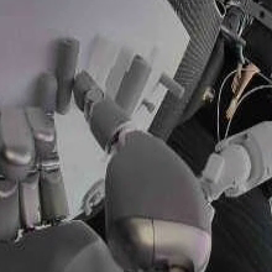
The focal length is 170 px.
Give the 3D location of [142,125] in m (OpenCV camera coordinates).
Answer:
(0.015, -0.017, 0.362)

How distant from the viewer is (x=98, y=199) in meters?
0.368

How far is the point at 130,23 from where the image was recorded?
16.0cm

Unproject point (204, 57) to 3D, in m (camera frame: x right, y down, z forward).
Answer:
(0.268, -0.220, 0.600)

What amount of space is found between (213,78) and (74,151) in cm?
159.6

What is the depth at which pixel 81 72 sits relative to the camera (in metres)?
0.124

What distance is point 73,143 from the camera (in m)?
0.189

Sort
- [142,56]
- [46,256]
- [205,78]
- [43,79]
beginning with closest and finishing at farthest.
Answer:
[46,256]
[43,79]
[142,56]
[205,78]

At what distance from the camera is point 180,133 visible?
2161mm

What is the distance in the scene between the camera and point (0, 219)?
0.206 feet

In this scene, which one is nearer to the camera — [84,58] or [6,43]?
[6,43]

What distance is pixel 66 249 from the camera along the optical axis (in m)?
0.062

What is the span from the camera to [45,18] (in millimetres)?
85

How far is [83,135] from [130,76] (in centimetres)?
8.1

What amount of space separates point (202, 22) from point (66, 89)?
0.395 metres

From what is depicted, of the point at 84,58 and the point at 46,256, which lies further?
the point at 84,58

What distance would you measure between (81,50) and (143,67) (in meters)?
0.066
